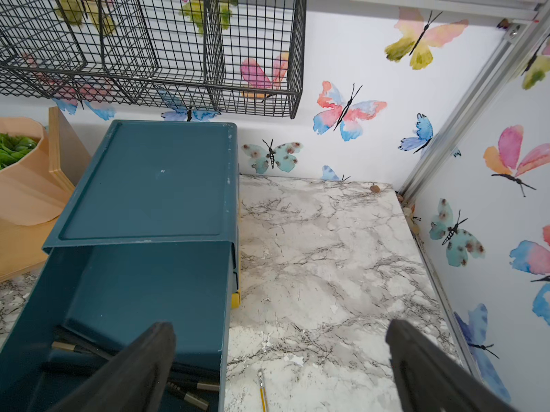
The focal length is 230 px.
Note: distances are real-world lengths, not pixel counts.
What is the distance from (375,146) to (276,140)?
0.239 m

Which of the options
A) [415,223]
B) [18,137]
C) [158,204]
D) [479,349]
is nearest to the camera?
[158,204]

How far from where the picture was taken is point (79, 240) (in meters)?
0.226

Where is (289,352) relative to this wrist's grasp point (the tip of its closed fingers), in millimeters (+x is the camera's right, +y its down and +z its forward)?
(24, 178, 292)

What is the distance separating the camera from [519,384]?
0.370 m

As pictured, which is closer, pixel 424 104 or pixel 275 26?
pixel 275 26

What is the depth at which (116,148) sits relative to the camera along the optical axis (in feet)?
1.014

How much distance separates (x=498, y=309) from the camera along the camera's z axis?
40.6cm

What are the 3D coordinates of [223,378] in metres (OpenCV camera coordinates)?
(-0.045, 0.141, 0.203)

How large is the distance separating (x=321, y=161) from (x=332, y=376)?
16.83 inches

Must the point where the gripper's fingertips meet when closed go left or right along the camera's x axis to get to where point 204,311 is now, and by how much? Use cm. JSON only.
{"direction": "left", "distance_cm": 8.1}

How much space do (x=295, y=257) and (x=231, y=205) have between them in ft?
0.852

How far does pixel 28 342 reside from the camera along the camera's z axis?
0.688 feet

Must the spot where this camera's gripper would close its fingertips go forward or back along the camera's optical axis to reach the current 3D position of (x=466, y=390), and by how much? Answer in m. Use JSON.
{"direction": "back", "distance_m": 0.034}

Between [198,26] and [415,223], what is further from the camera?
[415,223]

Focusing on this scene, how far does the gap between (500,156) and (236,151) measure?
0.466 metres

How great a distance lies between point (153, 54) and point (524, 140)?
0.635m

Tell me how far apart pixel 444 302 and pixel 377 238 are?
0.617 feet

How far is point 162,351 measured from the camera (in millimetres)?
90

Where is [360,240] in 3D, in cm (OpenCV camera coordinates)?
(19.4, 7.4, 52.6)

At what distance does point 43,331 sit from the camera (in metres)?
0.223

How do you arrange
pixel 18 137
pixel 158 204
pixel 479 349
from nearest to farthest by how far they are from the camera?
1. pixel 158 204
2. pixel 18 137
3. pixel 479 349

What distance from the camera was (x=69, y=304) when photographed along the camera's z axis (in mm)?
252

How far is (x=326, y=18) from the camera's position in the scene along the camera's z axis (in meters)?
0.380

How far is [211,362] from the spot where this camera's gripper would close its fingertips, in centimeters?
18.8

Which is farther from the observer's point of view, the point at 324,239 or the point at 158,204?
the point at 324,239

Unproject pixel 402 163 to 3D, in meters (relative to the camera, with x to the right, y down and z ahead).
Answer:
(0.327, -0.100, 0.592)
